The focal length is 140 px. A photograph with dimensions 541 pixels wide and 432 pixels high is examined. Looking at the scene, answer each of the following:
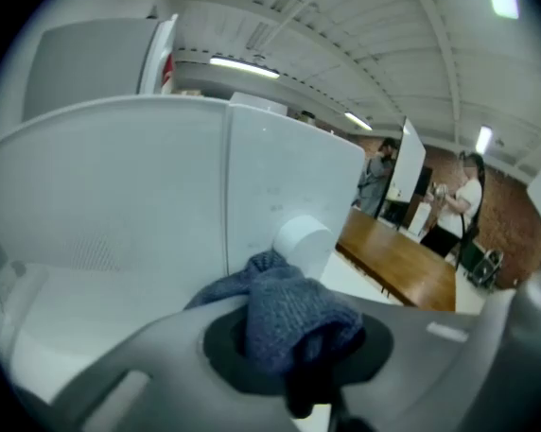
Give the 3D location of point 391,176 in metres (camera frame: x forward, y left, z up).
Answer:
(1.074, -1.163, 0.400)

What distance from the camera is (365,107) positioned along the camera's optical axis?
275.9 cm

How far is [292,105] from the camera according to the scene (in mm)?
3251

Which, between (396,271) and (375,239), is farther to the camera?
(375,239)

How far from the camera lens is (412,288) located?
0.902ft

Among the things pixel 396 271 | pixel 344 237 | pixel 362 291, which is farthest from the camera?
pixel 344 237

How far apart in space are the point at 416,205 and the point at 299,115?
3874 mm

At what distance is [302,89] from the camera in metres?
2.772

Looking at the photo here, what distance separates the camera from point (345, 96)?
2.659 meters

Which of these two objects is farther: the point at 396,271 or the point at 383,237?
the point at 383,237

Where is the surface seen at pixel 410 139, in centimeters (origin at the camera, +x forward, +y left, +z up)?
(98.1, -145.4, 84.2)

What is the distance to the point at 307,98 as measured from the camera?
3138mm

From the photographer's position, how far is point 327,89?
259.8cm

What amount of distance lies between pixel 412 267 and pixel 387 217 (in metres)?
4.166

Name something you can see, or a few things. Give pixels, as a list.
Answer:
- white knob [301,243]
- blue knitted cloth [287,305]

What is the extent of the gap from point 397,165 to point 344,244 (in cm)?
126.2

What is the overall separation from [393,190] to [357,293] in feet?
4.657

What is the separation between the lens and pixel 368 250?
1.544 feet
